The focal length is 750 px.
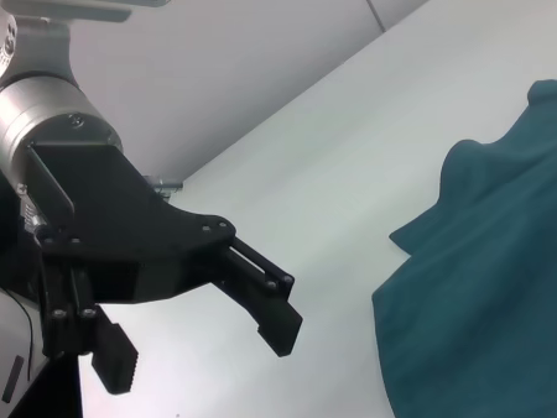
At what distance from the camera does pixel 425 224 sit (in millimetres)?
478

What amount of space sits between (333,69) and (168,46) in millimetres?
181

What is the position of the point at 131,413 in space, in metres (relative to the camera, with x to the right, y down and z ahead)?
(-0.099, 0.139, 0.510)

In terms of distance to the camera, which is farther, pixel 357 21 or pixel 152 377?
pixel 357 21

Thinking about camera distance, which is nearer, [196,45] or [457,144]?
[457,144]

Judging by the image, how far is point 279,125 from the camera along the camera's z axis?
2.548ft

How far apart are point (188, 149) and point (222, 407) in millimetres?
432

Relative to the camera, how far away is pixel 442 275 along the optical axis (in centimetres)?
42.6

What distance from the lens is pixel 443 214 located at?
0.472 m

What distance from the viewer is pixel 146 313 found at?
0.610 m

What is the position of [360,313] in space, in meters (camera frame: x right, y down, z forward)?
(0.050, 0.063, 0.450)

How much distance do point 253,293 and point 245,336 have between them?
195 millimetres

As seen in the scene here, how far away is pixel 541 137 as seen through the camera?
0.476 meters

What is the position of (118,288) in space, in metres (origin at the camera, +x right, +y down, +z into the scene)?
(-0.063, 0.032, 0.297)

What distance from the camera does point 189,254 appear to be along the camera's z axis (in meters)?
0.304

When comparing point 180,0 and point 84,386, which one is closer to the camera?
point 84,386

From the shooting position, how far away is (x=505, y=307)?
0.378 metres

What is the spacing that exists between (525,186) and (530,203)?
0.018 metres

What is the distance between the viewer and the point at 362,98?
0.704 m

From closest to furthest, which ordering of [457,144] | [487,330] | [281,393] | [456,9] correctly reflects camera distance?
[487,330]
[281,393]
[457,144]
[456,9]

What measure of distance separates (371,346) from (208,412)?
0.114 m

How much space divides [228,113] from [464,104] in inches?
12.86

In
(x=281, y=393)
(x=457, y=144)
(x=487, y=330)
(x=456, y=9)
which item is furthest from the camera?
(x=456, y=9)
